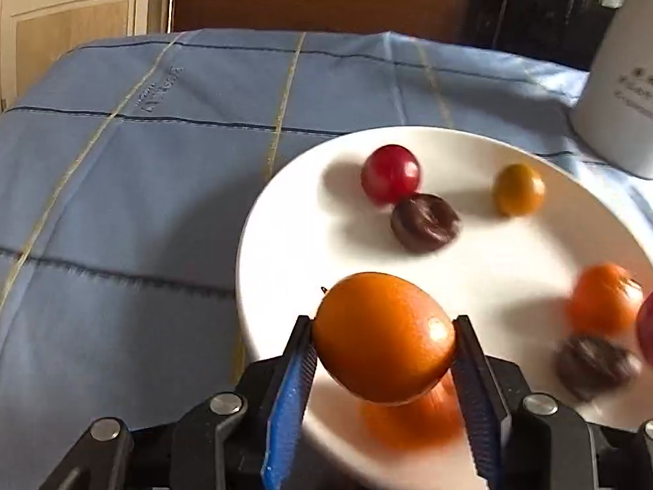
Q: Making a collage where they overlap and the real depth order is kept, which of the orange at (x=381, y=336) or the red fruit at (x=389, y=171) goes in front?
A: the orange
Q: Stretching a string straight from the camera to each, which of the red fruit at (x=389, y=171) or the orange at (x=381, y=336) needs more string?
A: the red fruit
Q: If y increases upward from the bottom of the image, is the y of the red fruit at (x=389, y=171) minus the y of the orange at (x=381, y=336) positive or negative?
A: positive
